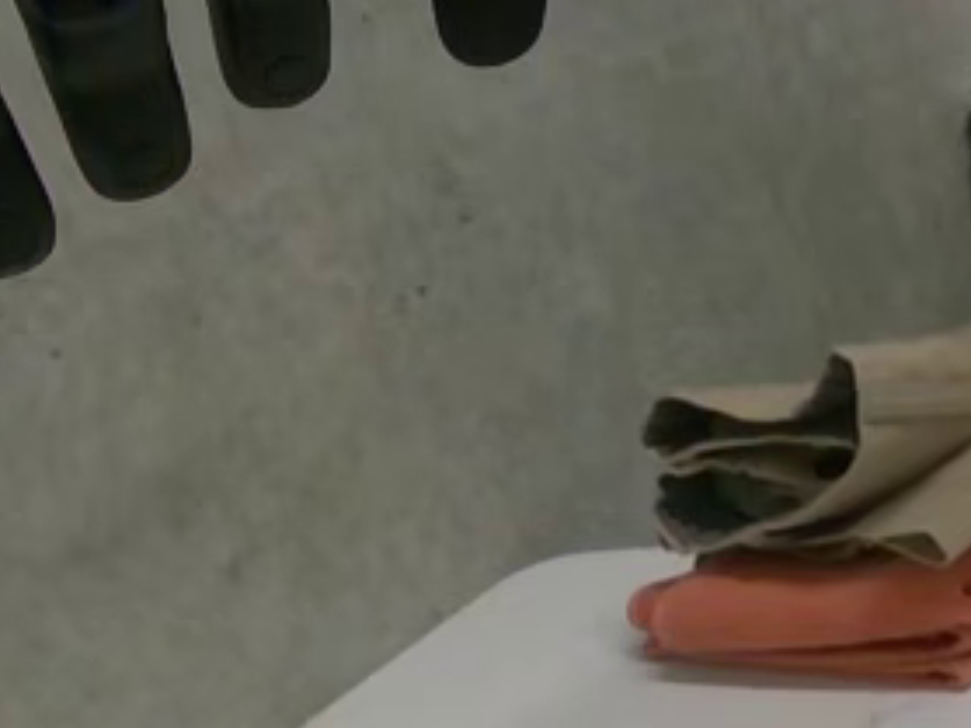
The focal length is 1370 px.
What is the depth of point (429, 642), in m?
0.906
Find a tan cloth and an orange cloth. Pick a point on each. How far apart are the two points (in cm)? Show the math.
Tan cloth: at (920, 437), depth ≈ 56.1 cm
Orange cloth: at (871, 618), depth ≈ 58.8 cm
Gap across the image ≈ 7.7 cm
Depth gap = 58.8 - 56.1 = 2.7 cm
Straight-line distance = √(gap across the image² + depth gap²) = √(7.7² + 2.7²) = 8.2 cm
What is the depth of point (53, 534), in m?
0.729
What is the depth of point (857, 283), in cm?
141.2
